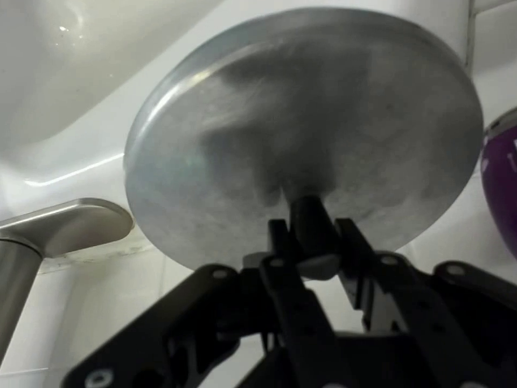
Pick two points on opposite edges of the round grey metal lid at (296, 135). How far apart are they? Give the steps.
Real span ~ 14.0 cm
Opposite edges: (125, 155), (481, 114)
Apparent span = sqrt((481 - 125)**2 + (155 - 114)**2) = 358 px
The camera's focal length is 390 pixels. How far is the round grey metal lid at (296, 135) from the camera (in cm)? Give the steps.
Distance = focal length * real span / apparent span = 390 * 14.0 / 358 = 15.3 cm
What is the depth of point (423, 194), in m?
0.18
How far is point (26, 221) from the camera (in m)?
0.36
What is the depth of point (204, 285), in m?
0.11
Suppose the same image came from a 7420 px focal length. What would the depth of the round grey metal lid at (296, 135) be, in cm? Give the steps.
Distance = focal length * real span / apparent span = 7420 * 14.0 / 358 = 290.2 cm
